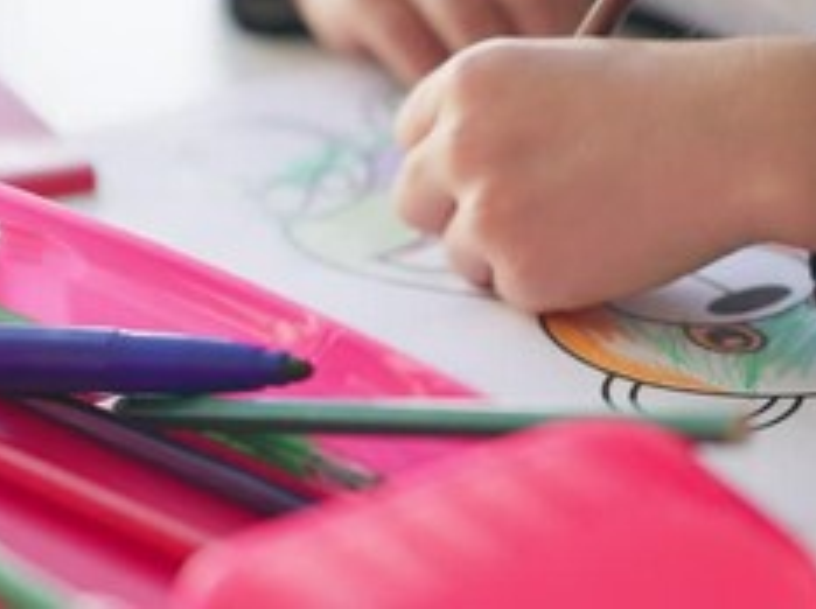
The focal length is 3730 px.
Measured from the camera, the closer of the sheet of white paper and the green colored pencil at column 400, row 418 is the green colored pencil.
